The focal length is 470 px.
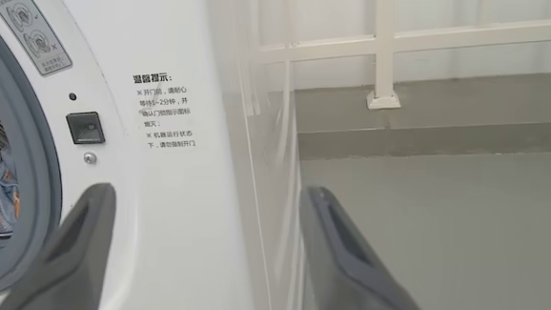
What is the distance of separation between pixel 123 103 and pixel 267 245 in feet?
0.56

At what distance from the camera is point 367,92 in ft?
3.78

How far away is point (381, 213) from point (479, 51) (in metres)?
0.48

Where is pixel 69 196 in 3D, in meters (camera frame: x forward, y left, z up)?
(0.311, 0.144, -0.031)

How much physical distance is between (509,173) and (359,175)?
0.28 meters

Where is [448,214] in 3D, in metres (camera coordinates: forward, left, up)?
(0.901, -0.303, -0.104)

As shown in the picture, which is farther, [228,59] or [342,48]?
[342,48]

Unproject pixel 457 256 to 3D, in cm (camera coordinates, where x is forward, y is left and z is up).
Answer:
(81.2, -28.4, -16.0)

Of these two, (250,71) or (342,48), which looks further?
(342,48)

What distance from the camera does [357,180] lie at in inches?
39.80

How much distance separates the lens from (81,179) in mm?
300

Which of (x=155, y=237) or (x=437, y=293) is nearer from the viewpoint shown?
(x=155, y=237)

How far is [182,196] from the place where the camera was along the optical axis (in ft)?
0.91

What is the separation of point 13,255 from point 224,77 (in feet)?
0.76

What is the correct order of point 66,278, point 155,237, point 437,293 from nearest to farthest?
point 66,278 → point 155,237 → point 437,293

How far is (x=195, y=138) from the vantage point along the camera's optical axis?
256 mm

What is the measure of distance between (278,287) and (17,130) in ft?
0.85

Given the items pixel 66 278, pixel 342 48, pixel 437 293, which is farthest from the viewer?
pixel 342 48

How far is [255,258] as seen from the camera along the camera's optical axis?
1.051 feet

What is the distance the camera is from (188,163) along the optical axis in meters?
0.27

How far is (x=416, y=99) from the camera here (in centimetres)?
112.0

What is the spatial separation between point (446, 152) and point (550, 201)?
218 millimetres

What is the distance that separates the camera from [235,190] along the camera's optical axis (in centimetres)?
27.6
